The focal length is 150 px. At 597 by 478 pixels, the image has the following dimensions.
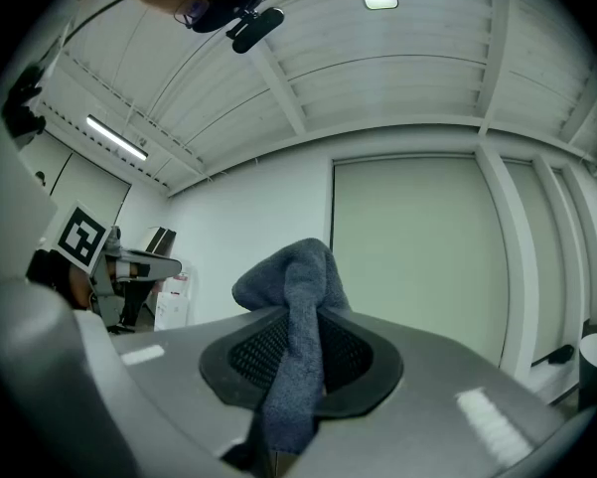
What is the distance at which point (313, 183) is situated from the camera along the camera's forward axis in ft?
4.146

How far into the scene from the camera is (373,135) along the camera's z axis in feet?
3.603

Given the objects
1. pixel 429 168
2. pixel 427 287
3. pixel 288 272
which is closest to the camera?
pixel 288 272

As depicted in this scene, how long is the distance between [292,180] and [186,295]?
6.005ft

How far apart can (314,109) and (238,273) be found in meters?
1.706

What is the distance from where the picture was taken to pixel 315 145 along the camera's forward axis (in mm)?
1403

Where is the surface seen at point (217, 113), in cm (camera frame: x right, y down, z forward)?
(-92.4, -138.3, 123.4)

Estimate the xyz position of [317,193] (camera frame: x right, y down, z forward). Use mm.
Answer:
(159, -388, 1215)

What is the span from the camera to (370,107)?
0.968 meters

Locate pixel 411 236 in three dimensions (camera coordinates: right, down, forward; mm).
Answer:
(817, -16, 913)

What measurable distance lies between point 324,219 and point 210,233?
56.25 inches

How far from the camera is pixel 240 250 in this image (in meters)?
1.385

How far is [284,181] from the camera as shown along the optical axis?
142.2 cm

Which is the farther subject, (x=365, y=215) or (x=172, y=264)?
(x=365, y=215)

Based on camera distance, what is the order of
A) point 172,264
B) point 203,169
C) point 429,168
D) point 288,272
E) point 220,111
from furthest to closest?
point 203,169 → point 220,111 → point 429,168 → point 172,264 → point 288,272

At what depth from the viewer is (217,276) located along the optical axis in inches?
56.21

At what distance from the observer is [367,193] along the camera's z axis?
115.9 cm

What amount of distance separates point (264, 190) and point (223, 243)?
727 millimetres

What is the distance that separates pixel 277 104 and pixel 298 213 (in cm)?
110.5

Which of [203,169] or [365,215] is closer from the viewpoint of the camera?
[365,215]

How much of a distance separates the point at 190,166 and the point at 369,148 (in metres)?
2.457

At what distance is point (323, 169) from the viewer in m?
1.265

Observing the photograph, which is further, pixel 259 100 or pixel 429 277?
pixel 259 100
